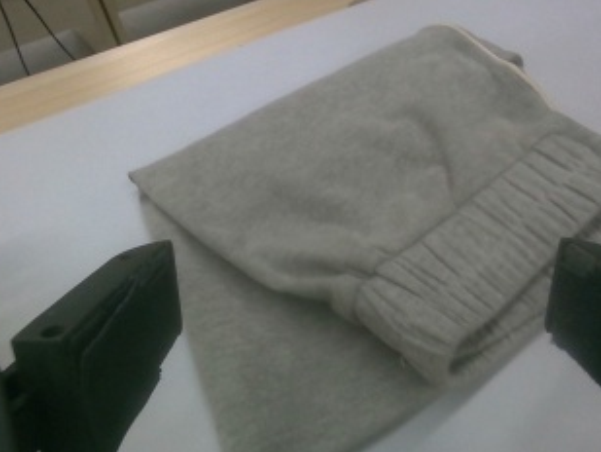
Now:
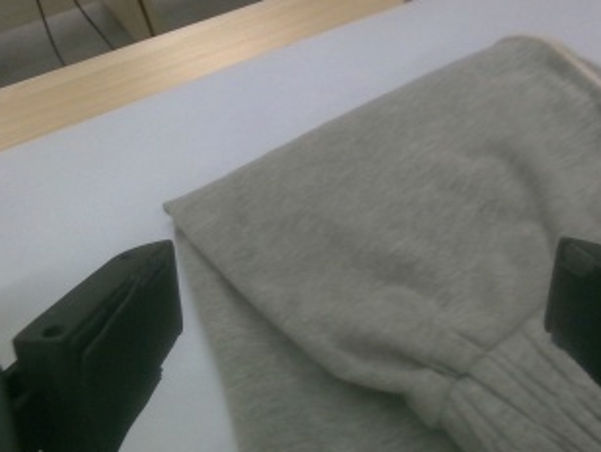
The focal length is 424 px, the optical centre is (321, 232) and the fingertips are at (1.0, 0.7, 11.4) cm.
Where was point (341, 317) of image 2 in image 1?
[278, 246]
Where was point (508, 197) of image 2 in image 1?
[419, 148]
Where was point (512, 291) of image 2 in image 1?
[417, 215]
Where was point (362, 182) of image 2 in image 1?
[300, 145]
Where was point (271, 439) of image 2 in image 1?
[219, 343]
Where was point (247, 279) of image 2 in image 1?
[200, 224]
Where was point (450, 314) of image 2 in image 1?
[368, 238]
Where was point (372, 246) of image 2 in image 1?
[307, 194]
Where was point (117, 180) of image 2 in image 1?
[87, 157]
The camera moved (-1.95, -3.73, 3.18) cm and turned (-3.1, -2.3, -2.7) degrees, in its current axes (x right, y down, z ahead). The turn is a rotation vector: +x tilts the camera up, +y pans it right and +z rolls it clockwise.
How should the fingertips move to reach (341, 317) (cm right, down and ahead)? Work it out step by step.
Same point in image 1: (278, 246)
Lens distortion: small
With the camera's turn undone = (278, 246) rotated by (3.1, 2.3, 2.7) degrees = (295, 221)
Parallax in y = 221 − 317 = -96 px
Pixels from centre = 221 − 232 = -11 px
Depth = (focal length × move down − pixels from centre × move ahead) / parallax = (424 × (-3.73) − (-11) × 3.18) / (-96) = (-1581.52 − (-34.98)) / (-96) = -1546.54 / (-96) = 16.1 cm
Right of the camera = (x − centre x) × depth / focal length = (341 − 321) × 16.1 / 424 = 0.8 cm
Down from the camera = (y − centre y) × depth / focal length = (317 − 232) × 16.1 / 424 = 3.2 cm
From the fingertips = (right, down, depth) − fingertips = (0.8, 3.2, 16.1) − (1.0, 0.7, 11.4) = (-0.2, 2.5, 4.7) cm
If I closed now, would that point be between the fingertips? no
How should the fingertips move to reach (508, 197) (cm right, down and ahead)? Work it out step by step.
Same point in image 1: (419, 148)
Lens distortion: small
With the camera's turn undone = (419, 148) rotated by (3.1, 2.3, 2.7) degrees = (443, 128)
Parallax in y = 128 − 197 = -69 px
Pixels from centre = 128 − 232 = -104 px
Depth = (focal length × move down − pixels from centre × move ahead) / parallax = (424 × (-3.73) − (-104) × 3.18) / (-69) = (-1581.52 − (-330.72)) / (-69) = -1250.8 / (-69) = 18.1 cm
Right of the camera = (x − centre x) × depth / focal length = (508 − 321) × 18.1 / 424 = 8.0 cm
Down from the camera = (y − centre y) × depth / focal length = (197 − 232) × 18.1 / 424 = -1.5 cm
From the fingertips = (right, down, depth) − fingertips = (8.0, -1.5, 18.1) − (1.0, 0.7, 11.4) = (7.0, -2.2, 6.7) cm
If I closed now, would that point be between the fingertips? no
